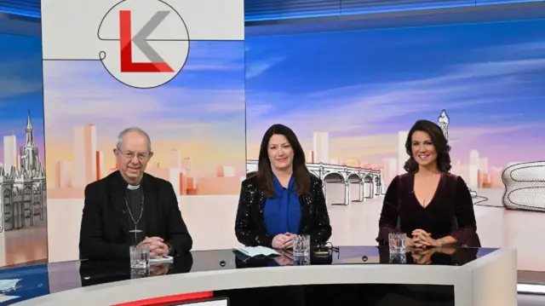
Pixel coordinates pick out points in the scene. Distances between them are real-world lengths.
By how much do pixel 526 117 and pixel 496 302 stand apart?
277cm

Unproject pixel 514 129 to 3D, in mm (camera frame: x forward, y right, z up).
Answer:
(5004, 1930, 183)

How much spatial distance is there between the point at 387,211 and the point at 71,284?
1.73 meters

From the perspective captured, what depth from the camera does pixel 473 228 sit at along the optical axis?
313cm

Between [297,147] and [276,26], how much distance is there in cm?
219

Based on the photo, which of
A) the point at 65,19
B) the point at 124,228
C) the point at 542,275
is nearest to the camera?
the point at 124,228

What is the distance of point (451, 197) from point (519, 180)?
2.15 metres

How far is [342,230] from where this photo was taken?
546 centimetres

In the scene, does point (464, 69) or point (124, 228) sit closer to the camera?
point (124, 228)

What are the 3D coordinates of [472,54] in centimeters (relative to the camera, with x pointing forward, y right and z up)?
(503, 160, 78)

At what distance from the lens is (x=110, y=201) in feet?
9.95

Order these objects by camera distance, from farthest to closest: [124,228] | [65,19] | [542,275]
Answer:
[542,275], [65,19], [124,228]

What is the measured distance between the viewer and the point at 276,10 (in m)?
5.00

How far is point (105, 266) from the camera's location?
8.07 feet

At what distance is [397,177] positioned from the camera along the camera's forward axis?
10.8 ft

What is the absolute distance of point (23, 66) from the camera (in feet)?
18.0

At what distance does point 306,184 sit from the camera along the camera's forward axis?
313 cm

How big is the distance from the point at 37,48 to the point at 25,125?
72cm

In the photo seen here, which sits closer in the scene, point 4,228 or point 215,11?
point 215,11

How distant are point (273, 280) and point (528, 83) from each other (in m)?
3.41

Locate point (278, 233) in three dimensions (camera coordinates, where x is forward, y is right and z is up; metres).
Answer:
(3.15, 0.03, -0.40)

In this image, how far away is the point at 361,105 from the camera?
5.26m

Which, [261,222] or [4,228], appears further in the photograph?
[4,228]
